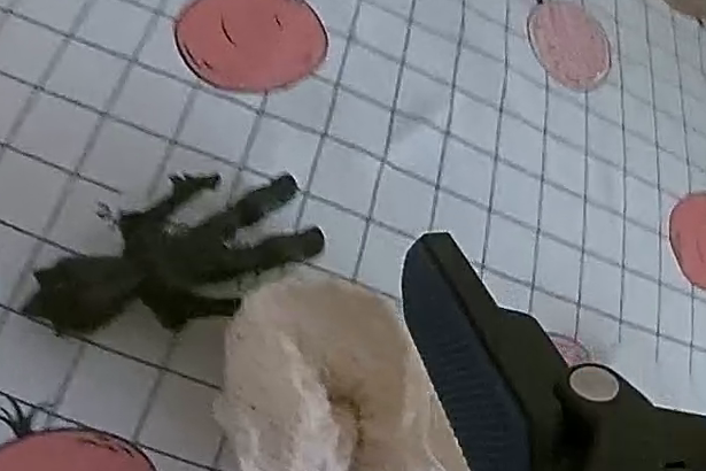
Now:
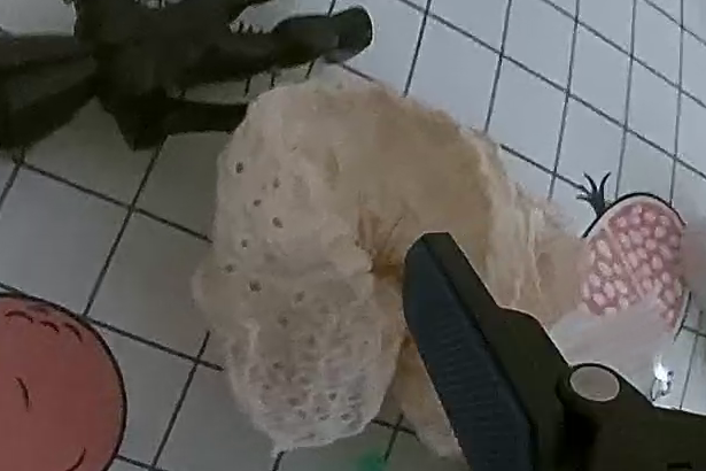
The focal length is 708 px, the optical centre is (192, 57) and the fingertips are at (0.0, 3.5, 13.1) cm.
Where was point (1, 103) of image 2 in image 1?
[78, 303]
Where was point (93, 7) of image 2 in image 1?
[135, 236]
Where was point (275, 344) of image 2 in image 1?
[269, 442]
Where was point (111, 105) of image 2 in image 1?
[150, 300]
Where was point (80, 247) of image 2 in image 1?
[130, 396]
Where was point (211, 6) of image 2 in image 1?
[214, 231]
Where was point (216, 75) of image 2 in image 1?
[219, 276]
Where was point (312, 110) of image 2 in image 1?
[284, 297]
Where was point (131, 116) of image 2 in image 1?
[163, 307]
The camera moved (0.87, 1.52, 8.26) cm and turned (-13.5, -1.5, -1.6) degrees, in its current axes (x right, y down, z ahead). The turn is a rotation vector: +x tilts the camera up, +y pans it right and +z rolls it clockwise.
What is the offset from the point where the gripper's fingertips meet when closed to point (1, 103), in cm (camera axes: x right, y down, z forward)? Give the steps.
Same point in image 1: (78, 303)
Lens distortion: small
With the camera's turn undone = (78, 303) rotated by (13.5, 1.5, 1.6) degrees = (98, 124)
Shift in x = 98 − 1 = 97 px
Pixels from centre = 98 − 192 = -94 px
Depth = (focal length × move right − pixels from centre × move ahead) / shift = (708 × 0.87 − (-94) × 8.26) / 97 = (615.96 − (-776.44)) / 97 = 1392.4 / 97 = 14.4 cm
Right of the camera ≈ -4.0 cm
Down from the camera ≈ 1.0 cm
Offset = (right, down, depth) − fingertips = (-4.0, 1.0, 14.4) − (0.0, 3.5, 13.1) = (-4.0, -2.5, 1.3) cm
Between the fingers? no
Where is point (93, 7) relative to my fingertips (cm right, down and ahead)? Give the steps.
Same point in image 1: (135, 236)
Lens distortion: small
With the camera's turn undone = (135, 236) rotated by (13.5, 1.5, 1.6) degrees = (153, 64)
Shift in x = 153 − 93 = 60 px
Pixels from centre = 153 − 192 = -39 px
Depth = (focal length × move right − pixels from centre × move ahead) / shift = (708 × 0.87 − (-39) × 8.26) / 60 = (615.96 − (-322.14)) / 60 = 938.1 / 60 = 15.6 cm
Right of the camera = (x − centre x) × depth / focal length = (93 − 192) × 15.6 / 708 = -2.2 cm
Down from the camera = (y − centre y) × depth / focal length = (7 − 57) × 15.6 / 708 = -1.1 cm
Offset = (right, down, depth) − fingertips = (-2.2, -1.1, 15.6) − (0.0, 3.5, 13.1) = (-2.2, -4.6, 2.5) cm
Between the fingers? no
